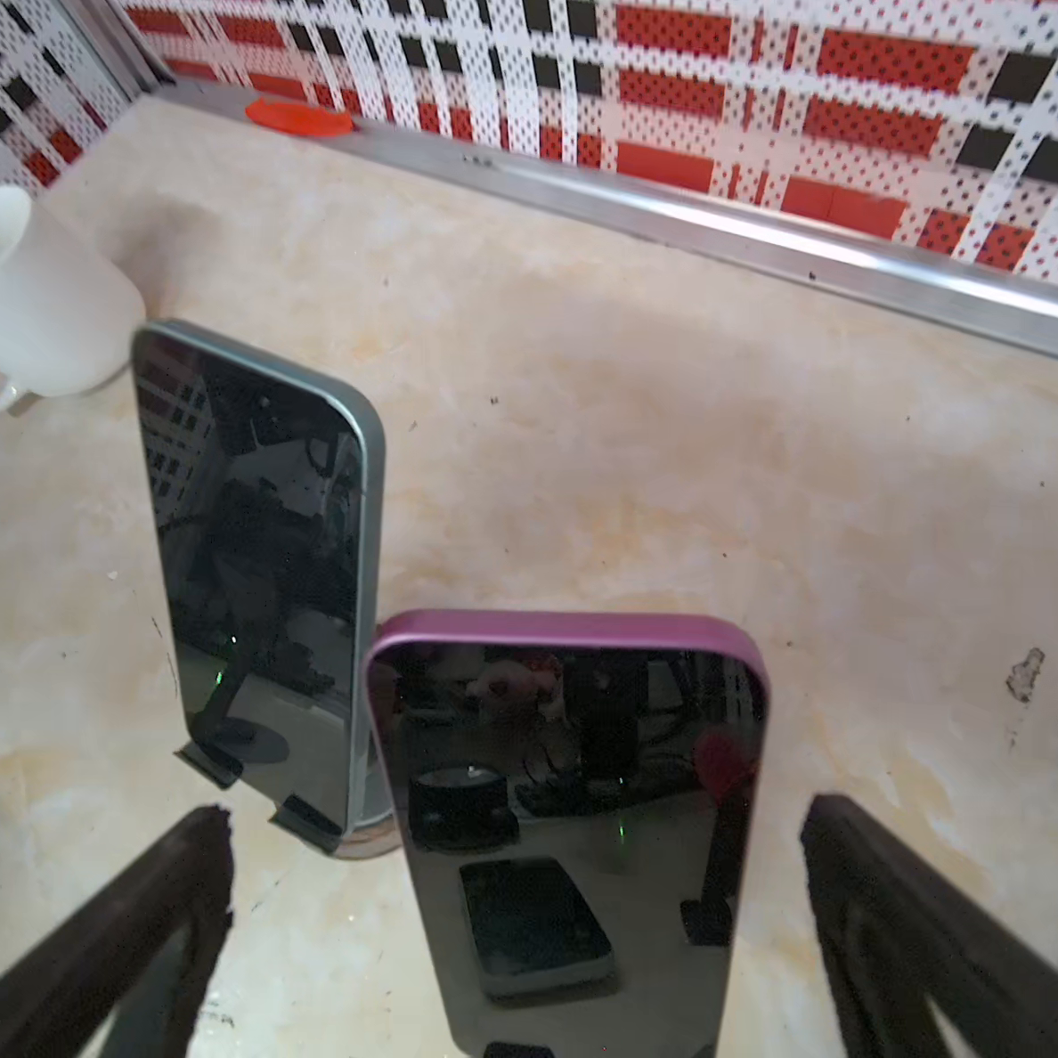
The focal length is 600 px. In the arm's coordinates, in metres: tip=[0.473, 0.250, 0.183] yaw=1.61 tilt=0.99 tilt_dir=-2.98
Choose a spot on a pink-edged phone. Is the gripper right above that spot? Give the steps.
Pink-edged phone: pixel (563, 730)
Going straight down, the gripper lands at: (542, 861)
Error right in the image ≈ 0.008 m
Error up in the image ≈ 0.019 m
Image right, in the arm's axes = (cos(yaw), sin(yaw)) = (cos(1.61), sin(1.61)) = (-0.039, 0.999)
Image up, in the arm's axes = (-sin(yaw), cos(yaw)) = (-0.999, -0.039)
Move = error right × image right + error up × image up = 0.008 × (-0.039, 0.999) + 0.019 × (-0.999, -0.039) = (-0.019, 0.007) m
Target = tip + move = (0.473, 0.250) + (-0.019, 0.007) = (0.454, 0.257) m
Length of the move = √((-0.019)² + 0.007²) = 0.02025 m
Lined up (within 0.02 m)? 0.02025 ≥ 0.02, so no
